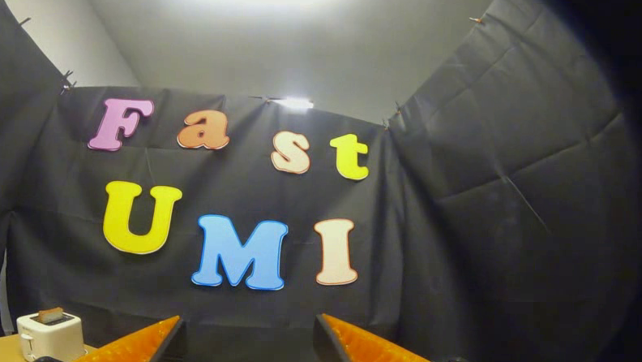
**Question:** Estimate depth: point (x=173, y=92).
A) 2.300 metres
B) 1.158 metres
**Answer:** B

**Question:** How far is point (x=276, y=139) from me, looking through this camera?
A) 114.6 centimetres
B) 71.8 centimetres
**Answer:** A

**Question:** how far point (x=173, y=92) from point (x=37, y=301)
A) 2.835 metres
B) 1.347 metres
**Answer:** B

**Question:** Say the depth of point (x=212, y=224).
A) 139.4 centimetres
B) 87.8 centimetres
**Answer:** B

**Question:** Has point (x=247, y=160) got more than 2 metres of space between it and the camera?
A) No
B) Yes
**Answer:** A

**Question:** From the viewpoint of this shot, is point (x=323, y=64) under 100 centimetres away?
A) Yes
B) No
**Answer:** B

